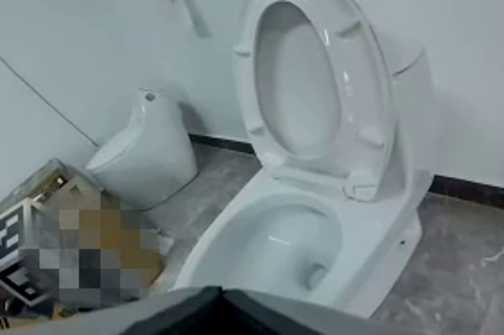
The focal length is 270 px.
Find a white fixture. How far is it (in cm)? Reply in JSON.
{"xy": [146, 163], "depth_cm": 144.8}
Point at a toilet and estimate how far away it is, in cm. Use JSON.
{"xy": [305, 27], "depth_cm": 45.9}
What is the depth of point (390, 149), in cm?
40.8
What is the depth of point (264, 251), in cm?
68.2
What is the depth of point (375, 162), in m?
0.423
